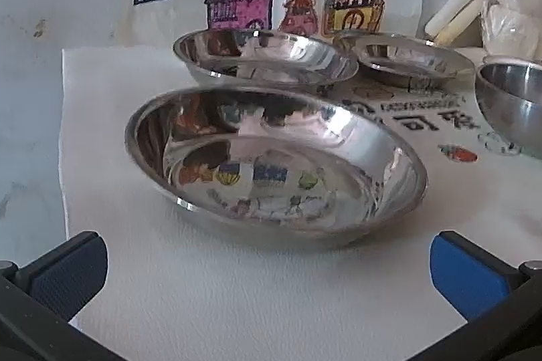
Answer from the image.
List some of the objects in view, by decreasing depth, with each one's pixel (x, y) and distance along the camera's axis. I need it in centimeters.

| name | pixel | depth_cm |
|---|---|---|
| deep stainless steel bowl | [412, 64] | 55.8 |
| deep stainless steel bowl | [266, 58] | 47.2 |
| deep stainless steel bowl | [260, 167] | 28.7 |

